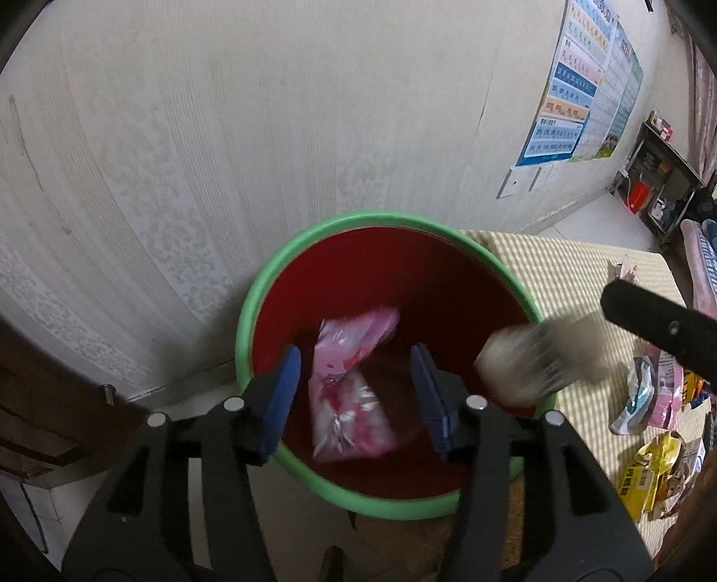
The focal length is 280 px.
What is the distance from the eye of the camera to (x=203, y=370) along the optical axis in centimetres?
53.1

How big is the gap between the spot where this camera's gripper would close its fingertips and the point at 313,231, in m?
0.129

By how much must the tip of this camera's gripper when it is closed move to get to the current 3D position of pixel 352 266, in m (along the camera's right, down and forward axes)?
(-0.004, -0.050, 0.145)

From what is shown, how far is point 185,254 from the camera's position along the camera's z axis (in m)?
0.307

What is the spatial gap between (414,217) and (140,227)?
0.994ft

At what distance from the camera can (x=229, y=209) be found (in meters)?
0.297

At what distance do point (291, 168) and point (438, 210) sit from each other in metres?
0.323

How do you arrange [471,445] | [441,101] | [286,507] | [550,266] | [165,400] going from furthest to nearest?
[165,400] > [286,507] > [441,101] > [550,266] > [471,445]

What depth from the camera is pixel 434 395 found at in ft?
0.275

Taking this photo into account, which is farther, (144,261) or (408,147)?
(408,147)

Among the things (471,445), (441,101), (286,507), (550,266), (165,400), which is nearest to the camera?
(471,445)

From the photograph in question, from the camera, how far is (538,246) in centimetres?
28.9

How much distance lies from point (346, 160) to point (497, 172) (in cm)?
38.0

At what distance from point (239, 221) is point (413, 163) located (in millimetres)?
264

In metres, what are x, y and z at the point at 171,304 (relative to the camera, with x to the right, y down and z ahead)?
(-0.282, 0.034, 0.351)

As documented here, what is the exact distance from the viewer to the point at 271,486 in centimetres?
46.0

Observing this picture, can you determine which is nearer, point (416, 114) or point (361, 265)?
point (361, 265)

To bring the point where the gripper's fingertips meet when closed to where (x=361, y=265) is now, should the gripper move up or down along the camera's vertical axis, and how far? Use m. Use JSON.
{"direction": "up", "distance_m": 0.051}

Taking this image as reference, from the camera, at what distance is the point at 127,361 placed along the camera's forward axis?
14.82 inches

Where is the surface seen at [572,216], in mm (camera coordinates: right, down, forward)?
(1170, -358, 1126)

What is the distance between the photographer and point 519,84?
1.085ft

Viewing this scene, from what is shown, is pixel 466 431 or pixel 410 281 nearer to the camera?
pixel 466 431

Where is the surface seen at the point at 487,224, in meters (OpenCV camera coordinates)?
(0.358, -0.158, 0.683)

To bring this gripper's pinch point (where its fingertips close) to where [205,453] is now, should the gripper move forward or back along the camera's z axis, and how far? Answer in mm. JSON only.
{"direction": "back", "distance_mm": 78}

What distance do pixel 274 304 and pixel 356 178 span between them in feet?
0.736

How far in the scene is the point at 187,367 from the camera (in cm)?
49.2

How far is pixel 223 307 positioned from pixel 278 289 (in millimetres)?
257
